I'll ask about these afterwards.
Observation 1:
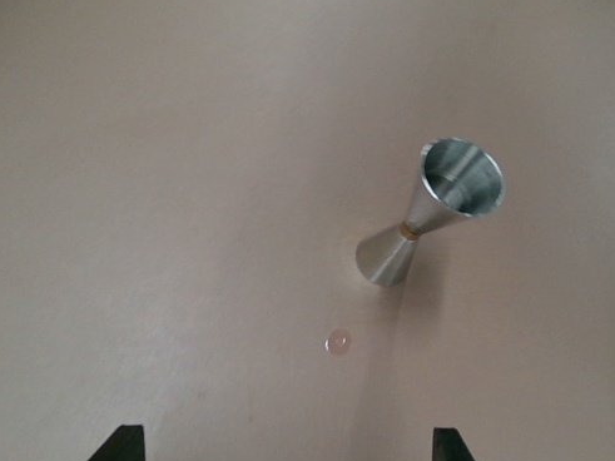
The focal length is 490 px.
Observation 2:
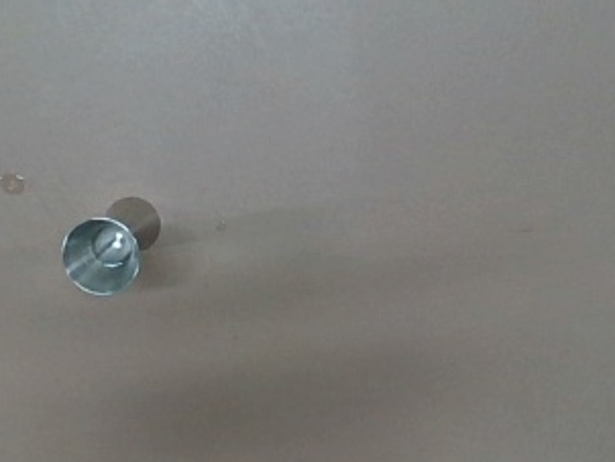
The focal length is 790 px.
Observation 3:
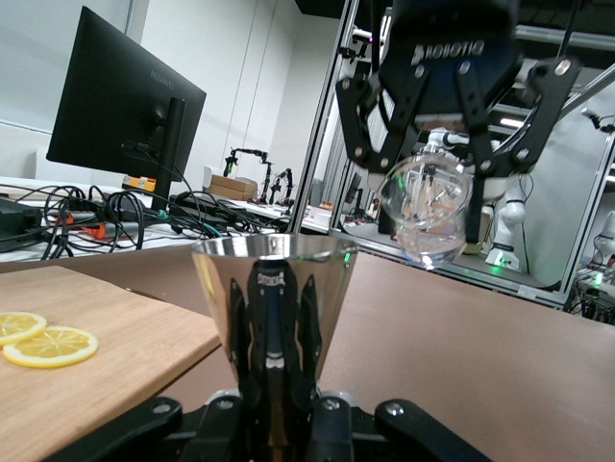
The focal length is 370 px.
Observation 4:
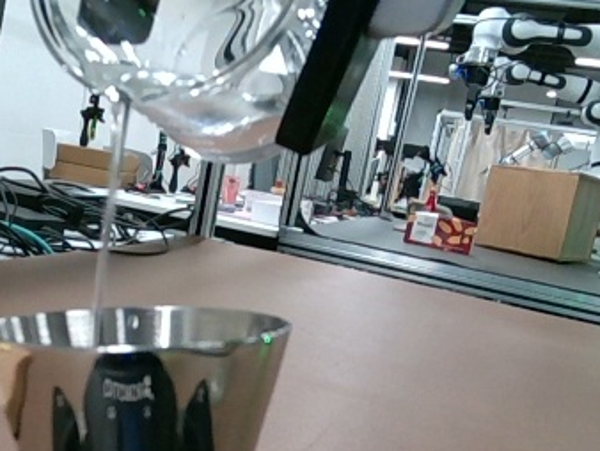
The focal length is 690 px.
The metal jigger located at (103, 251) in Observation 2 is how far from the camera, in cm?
47.9 centimetres

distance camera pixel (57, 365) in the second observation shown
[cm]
59.7 centimetres

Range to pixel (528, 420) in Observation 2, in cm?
62.7 centimetres

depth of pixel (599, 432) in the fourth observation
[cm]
58.4 centimetres

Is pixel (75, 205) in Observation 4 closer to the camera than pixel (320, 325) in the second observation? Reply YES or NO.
NO

